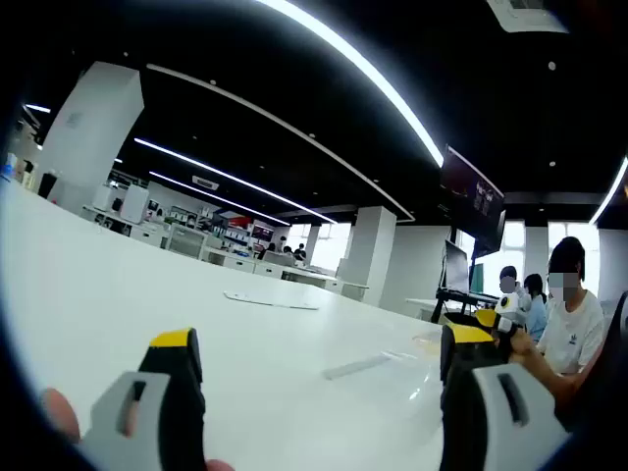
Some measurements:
Q1. At which pixel can you see a white table, and how far away, in millimeters?
A1. <148, 294>, 255 millimetres

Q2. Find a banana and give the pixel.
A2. I can't find the banana in this picture.

